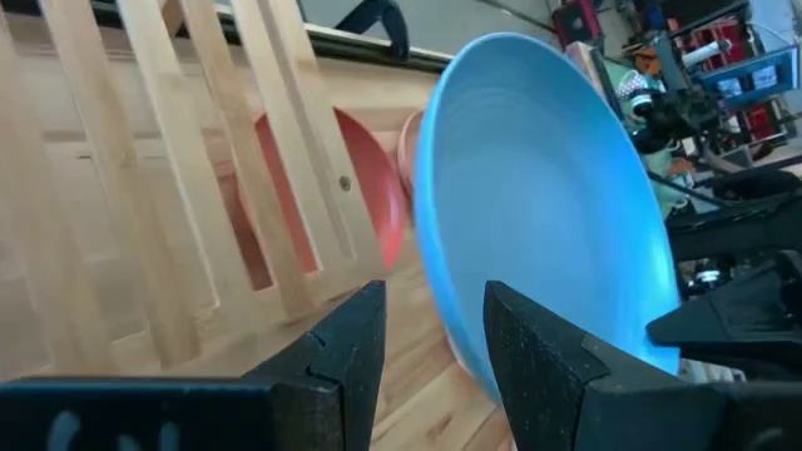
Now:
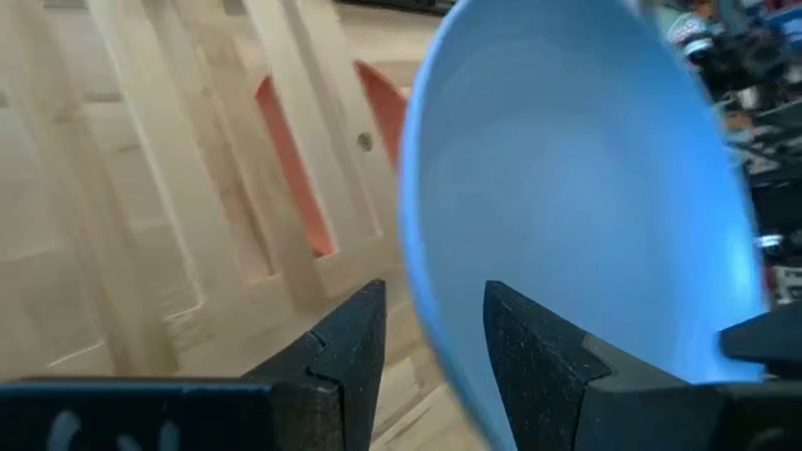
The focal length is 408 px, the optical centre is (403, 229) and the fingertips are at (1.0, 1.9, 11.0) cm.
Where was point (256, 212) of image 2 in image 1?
[259, 237]
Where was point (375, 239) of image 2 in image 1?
[351, 262]
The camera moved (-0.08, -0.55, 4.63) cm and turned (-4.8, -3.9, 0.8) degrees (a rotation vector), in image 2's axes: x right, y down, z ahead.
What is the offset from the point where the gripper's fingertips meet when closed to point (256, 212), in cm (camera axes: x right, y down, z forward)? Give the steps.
In image 1: (259, 237)
Lens distortion: small
Corrected for the turn = (259, 237) rotated by (4.8, 3.9, -0.8) degrees = (289, 205)
Disparity in x = 289 - 256 = 33 px
Pixels from centre = 289 - 403 = -114 px
Depth = (focal length * move right - pixels from centre * move ahead) / disparity = (408 * (-0.08) - (-114) * 4.63) / 33 = (-32.64 - (-527.82)) / 33 = 495.18 / 33 = 15.0 cm
Right of the camera = (x - centre x) * depth / focal length = (256 - 403) * 15.0 / 408 = -5.4 cm
Down from the camera = (y - centre y) * depth / focal length = (212 - 229) * 15.0 / 408 = -0.6 cm
From the fingertips = (right, down, depth) - fingertips = (-5.4, -0.6, 15.0) - (1.0, 1.9, 11.0) = (-6.4, -2.5, 4.0) cm
Is that point where the fingertips would close? no
